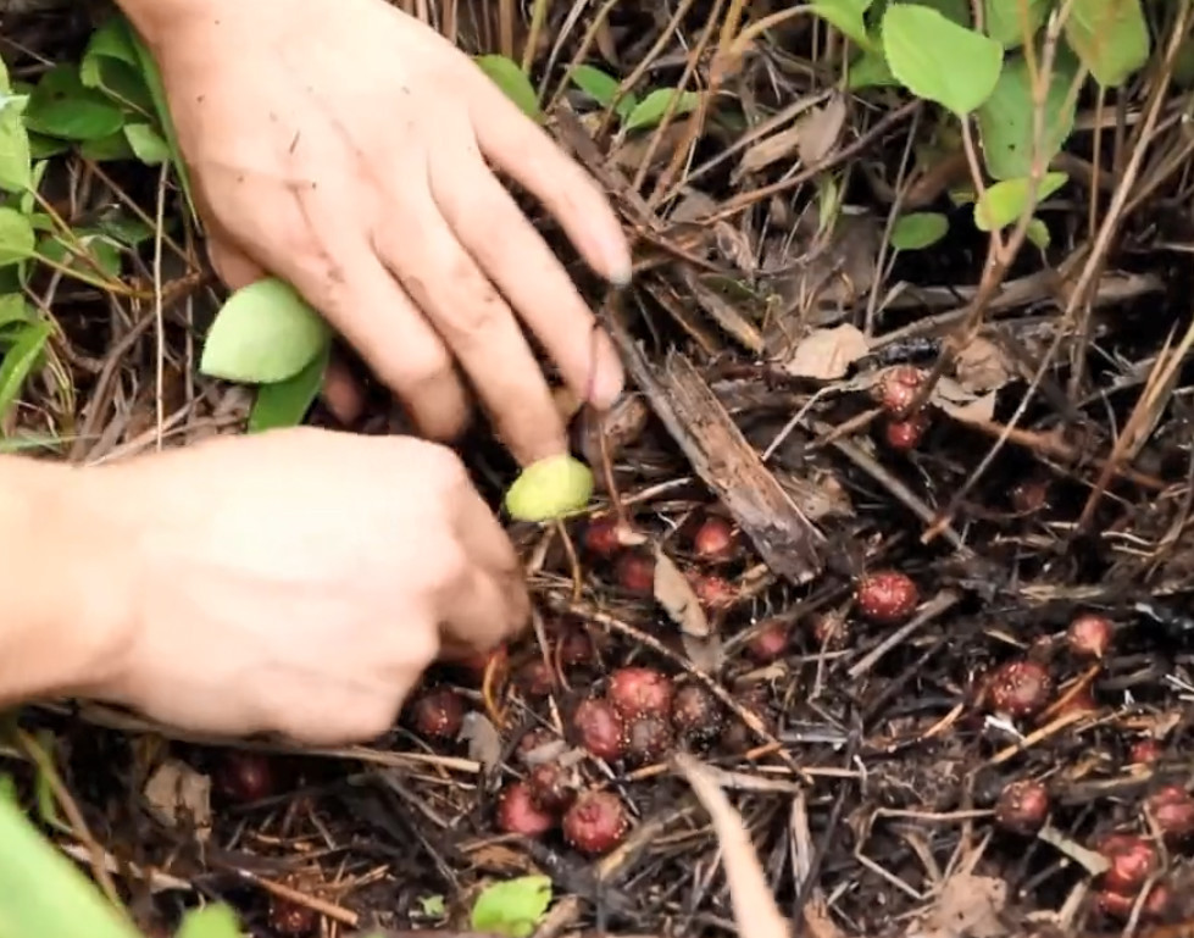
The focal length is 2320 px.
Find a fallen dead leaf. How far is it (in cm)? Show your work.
Location: (827, 353)
Edges: (784, 370), (865, 337)
Apparent size = sqrt((865 - 784)**2 + (370 - 337)**2) = 87 px
Real size ~ 2.6 cm
Depth = focal length * real size / apparent size = 2320 * 2.6 / 87 = 69.3 cm
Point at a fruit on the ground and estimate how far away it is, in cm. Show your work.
Location: (1018, 688)
Edges: (986, 694), (1051, 681)
Apparent size = sqrt((1051 - 986)**2 + (694 - 681)**2) = 66 px
Real size ~ 1.8 cm
Depth = focal length * real size / apparent size = 2320 * 1.8 / 66 = 63.3 cm
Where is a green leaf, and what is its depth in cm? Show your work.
Location: (264, 334)
Edges: (199, 364), (317, 312)
Apparent size = sqrt((317 - 199)**2 + (364 - 312)**2) = 129 px
Real size ~ 3.7 cm
Depth = focal length * real size / apparent size = 2320 * 3.7 / 129 = 66.5 cm
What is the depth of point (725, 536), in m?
0.676
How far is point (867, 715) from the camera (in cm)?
65.2
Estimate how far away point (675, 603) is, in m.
0.664
